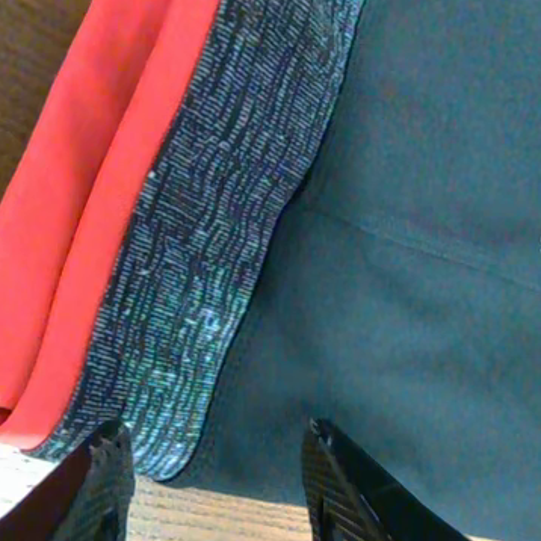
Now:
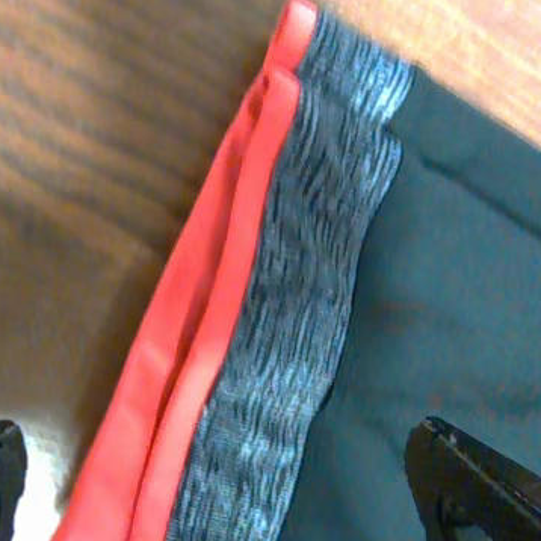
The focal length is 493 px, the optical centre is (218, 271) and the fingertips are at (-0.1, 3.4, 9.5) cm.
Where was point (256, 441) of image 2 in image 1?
[214, 223]
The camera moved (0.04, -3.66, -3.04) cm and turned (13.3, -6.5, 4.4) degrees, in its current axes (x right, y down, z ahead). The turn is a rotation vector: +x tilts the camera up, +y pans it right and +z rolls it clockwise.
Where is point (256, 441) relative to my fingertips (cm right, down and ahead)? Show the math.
Match in image 1: (214, 223)
Lens distortion: small
Corrected for the turn = (214, 223) rotated by (-13.3, 6.5, -4.4) degrees = (271, 336)
Shift in y = 336 - 441 = -105 px
Pixels from centre = 336 - 271 = 65 px
Depth = (focal length × move down - pixels from centre × move ahead) / shift = (493 × (-3.66) - 65 × (-3.04)) / (-105) = (-1804.38 - (-197.6)) / (-105) = -1606.78 / (-105) = 15.3 cm
Right of the camera = (x - centre x) × depth / focal length = (256 - 218) × 15.3 / 493 = 1.2 cm
Down from the camera = (y - centre y) × depth / focal length = (441 - 271) × 15.3 / 493 = 5.3 cm
Offset = (right, down, depth) - fingertips = (1.2, 5.3, 15.3) - (-0.1, 3.4, 9.5) = (1.3, 1.9, 5.8) cm
If I closed now, would that point be between the fingertips? no
